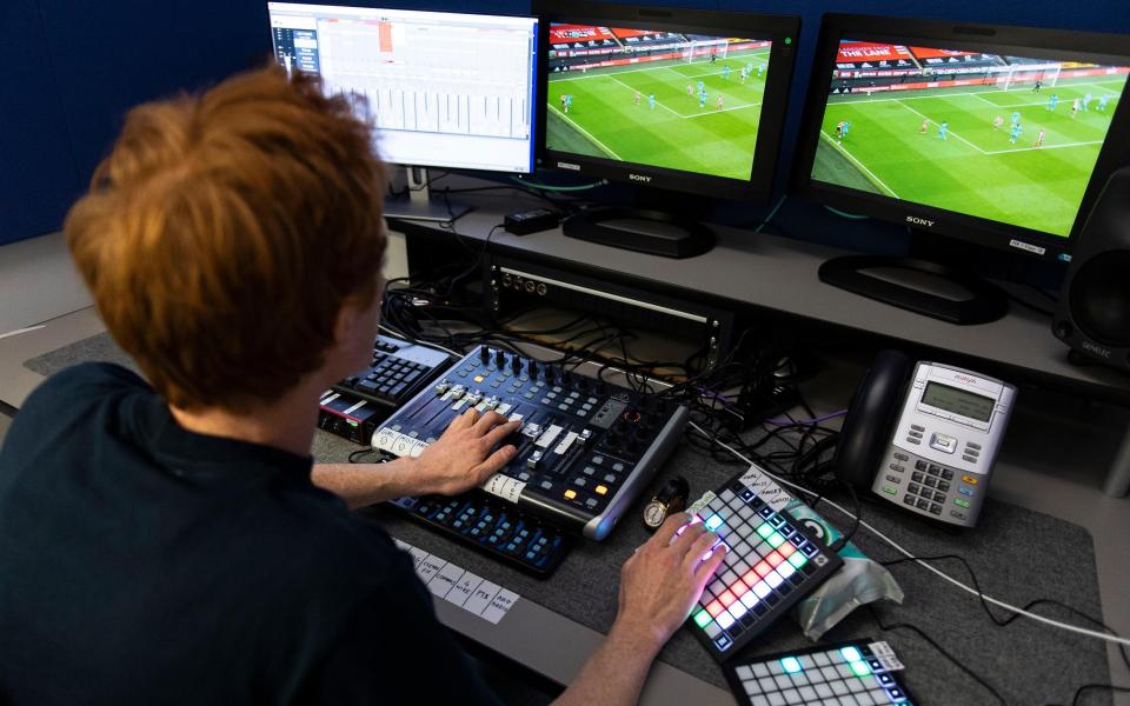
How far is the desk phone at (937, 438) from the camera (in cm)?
104.5
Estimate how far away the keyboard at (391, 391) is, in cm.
124.6
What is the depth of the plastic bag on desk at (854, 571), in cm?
88.2
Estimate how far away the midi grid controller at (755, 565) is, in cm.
90.9
